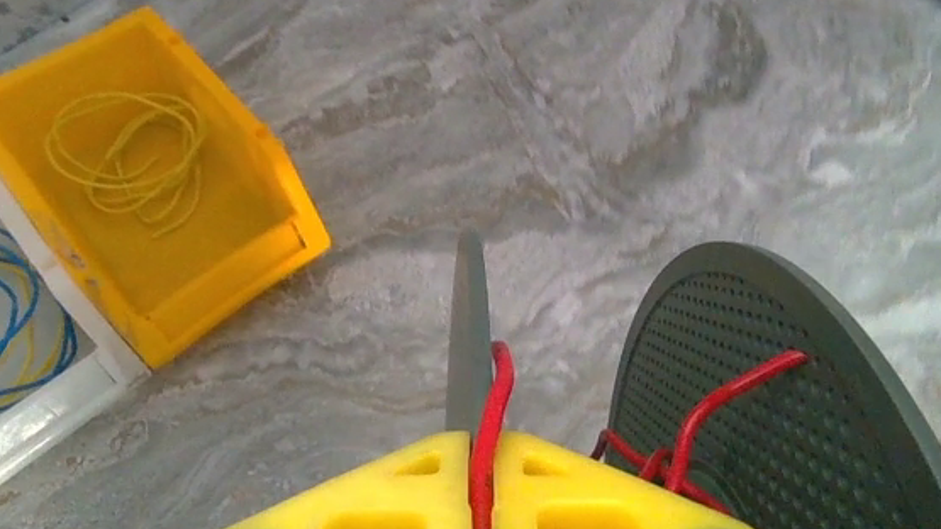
> Can I get the width of the yellow bin at (229, 287)?
about 12cm
> Along its longest axis, how long is the yellow bin at (229, 287)?
about 18cm
> closer one? the white bin at (9, 465) / the grey marbled worktop
the white bin
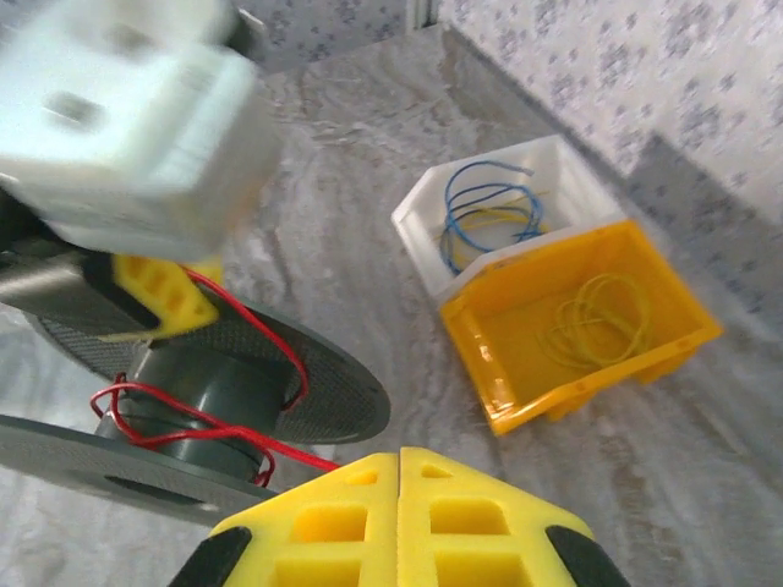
> Along its longest axis, how long is the white bin?
about 19cm
> closer one? the white bin / the dark grey spool
the dark grey spool
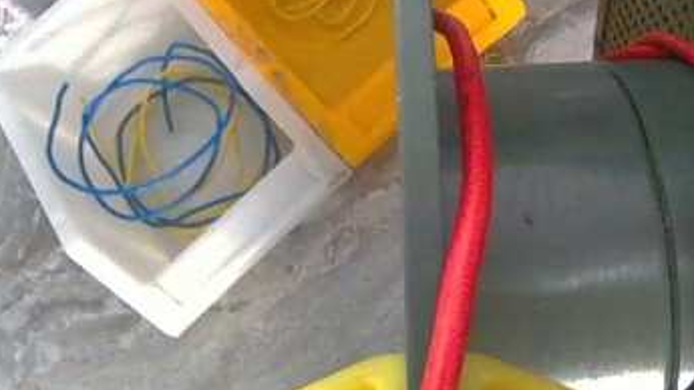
> closer one? the spool / the white bin
the spool
